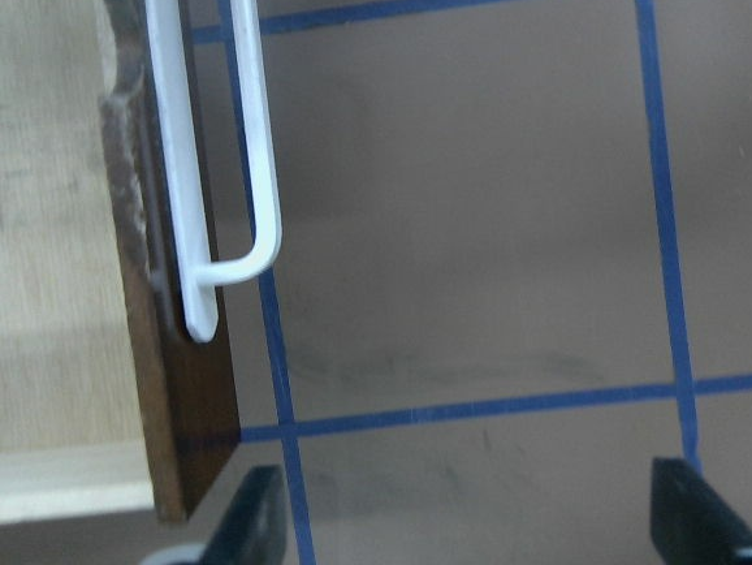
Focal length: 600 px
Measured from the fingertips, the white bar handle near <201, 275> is 12 cm away.
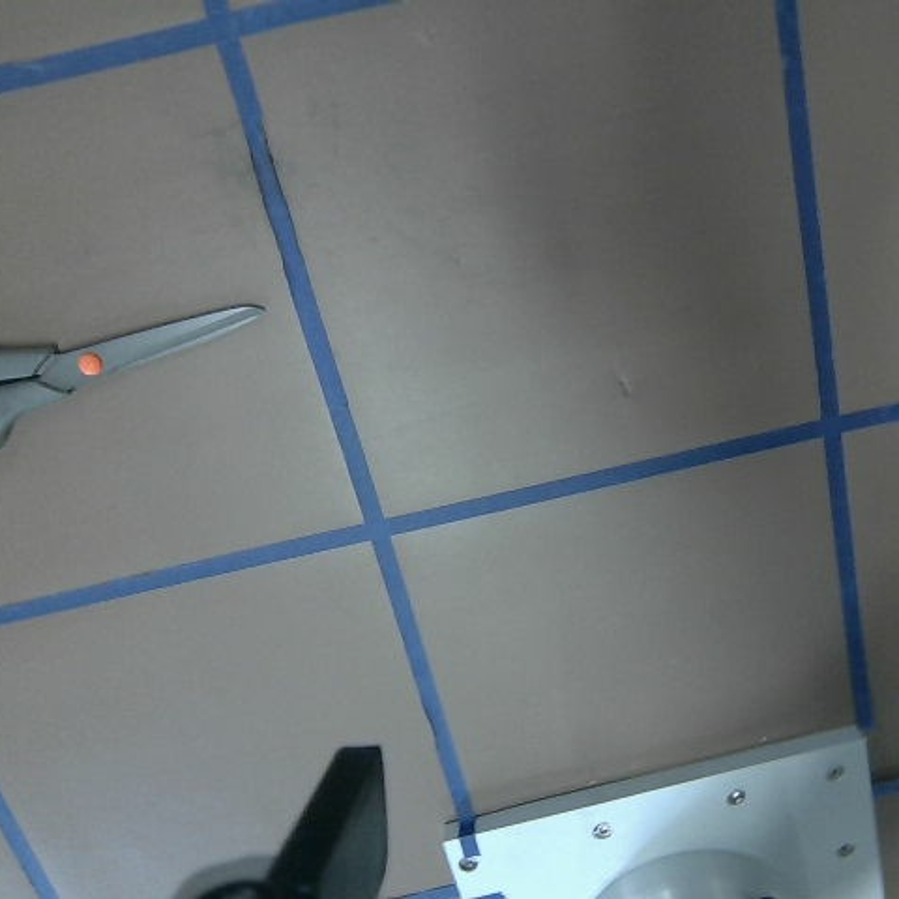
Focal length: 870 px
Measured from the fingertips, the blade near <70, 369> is 35 cm away.
